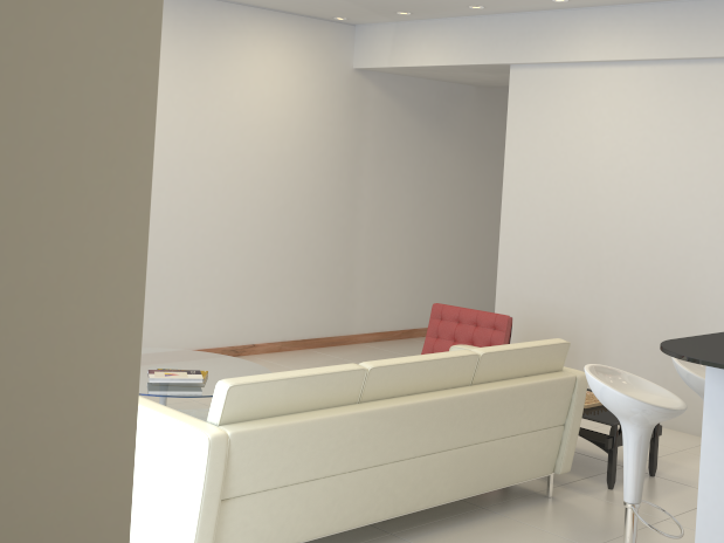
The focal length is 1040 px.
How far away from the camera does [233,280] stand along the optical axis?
9468 mm

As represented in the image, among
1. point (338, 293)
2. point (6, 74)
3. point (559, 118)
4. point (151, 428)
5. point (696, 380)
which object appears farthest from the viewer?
point (338, 293)

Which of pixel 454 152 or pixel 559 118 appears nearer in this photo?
pixel 559 118

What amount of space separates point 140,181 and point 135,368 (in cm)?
37

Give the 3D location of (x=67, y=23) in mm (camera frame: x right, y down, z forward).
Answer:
(-551, -462, 1912)

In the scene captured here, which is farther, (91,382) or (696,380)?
(696,380)

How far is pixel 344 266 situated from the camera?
10.4m

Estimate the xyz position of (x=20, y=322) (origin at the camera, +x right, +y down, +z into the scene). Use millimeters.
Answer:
(-626, 91, 1934)

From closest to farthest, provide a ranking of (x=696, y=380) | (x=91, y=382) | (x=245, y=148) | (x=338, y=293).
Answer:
(x=91, y=382), (x=696, y=380), (x=245, y=148), (x=338, y=293)

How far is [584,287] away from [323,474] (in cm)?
421

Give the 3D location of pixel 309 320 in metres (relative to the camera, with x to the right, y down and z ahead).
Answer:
(-0.51, 0.46, 10.15)

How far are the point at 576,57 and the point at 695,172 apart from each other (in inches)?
54.4

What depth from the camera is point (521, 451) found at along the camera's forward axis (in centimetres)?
568

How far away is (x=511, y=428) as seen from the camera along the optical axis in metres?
5.56

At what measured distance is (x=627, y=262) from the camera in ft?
26.3

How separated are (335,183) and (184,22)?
2269mm

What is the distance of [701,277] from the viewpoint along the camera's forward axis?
758cm

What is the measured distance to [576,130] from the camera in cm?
833

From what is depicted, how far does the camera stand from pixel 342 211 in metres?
10.3

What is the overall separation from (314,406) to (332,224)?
5658mm

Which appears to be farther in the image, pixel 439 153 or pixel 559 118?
pixel 439 153

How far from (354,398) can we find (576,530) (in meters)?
1.56

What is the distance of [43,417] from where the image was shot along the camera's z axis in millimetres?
1994
